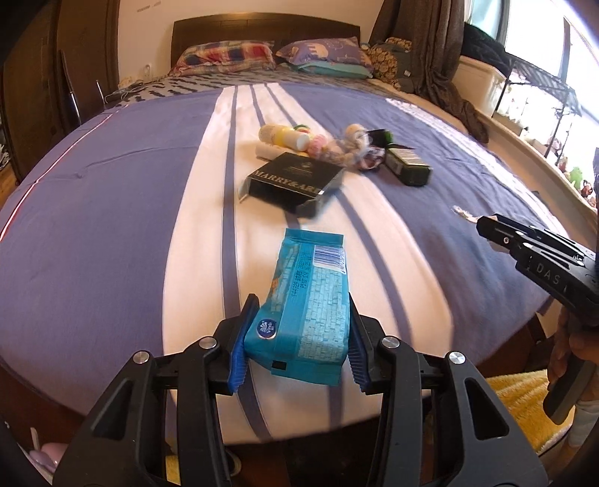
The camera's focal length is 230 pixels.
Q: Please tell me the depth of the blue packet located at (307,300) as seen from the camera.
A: 0.096 meters
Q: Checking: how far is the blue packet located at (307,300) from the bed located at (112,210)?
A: 0.226 meters
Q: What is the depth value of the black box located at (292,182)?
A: 0.196 meters
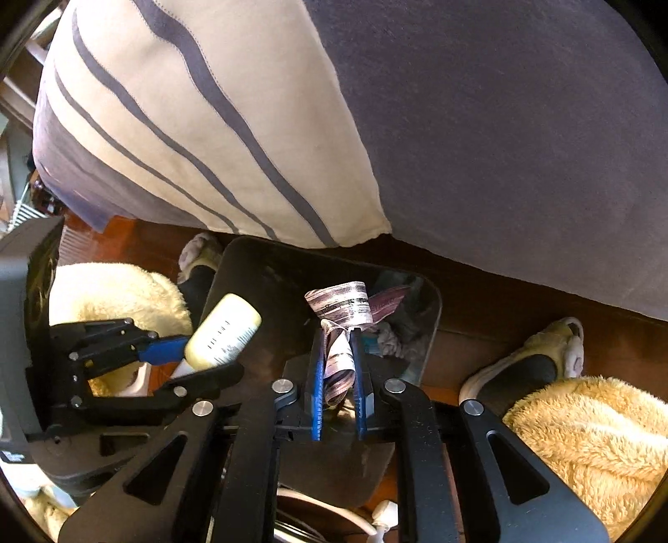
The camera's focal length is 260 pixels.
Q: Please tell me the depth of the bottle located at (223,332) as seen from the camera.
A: 0.147 meters
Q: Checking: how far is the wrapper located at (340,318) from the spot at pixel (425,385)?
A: 0.303 meters
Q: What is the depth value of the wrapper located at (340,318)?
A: 0.119 meters
